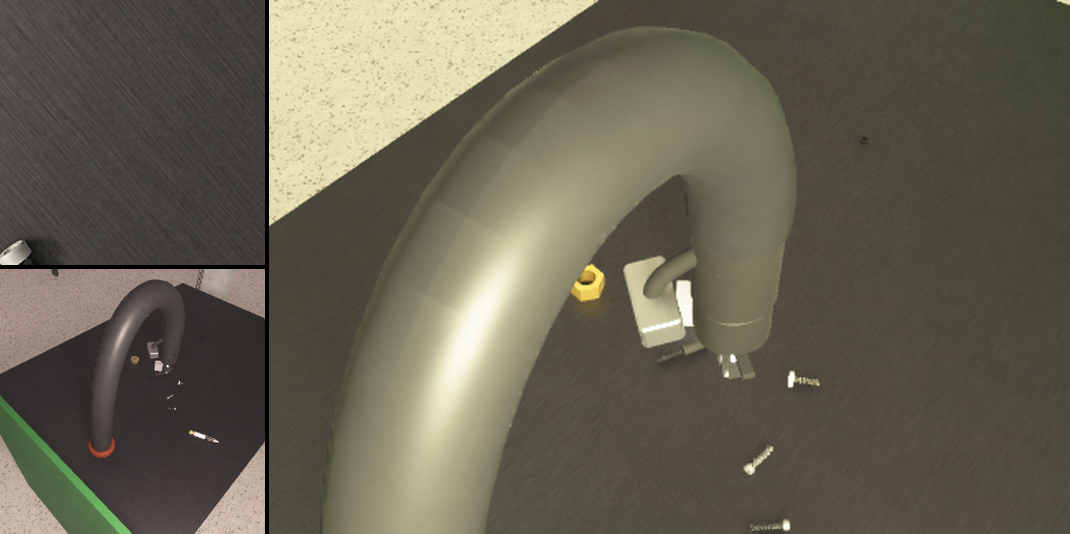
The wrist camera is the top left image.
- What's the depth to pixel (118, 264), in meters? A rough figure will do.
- 0.22 meters.
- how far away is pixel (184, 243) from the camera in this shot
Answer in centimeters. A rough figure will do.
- 22 centimeters.
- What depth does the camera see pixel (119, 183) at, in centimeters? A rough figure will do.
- 21 centimeters.
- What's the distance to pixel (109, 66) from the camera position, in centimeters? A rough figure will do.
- 21 centimeters.
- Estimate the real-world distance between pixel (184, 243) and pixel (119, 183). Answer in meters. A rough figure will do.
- 0.03 meters.
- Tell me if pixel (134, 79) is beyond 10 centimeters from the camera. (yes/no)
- Yes.
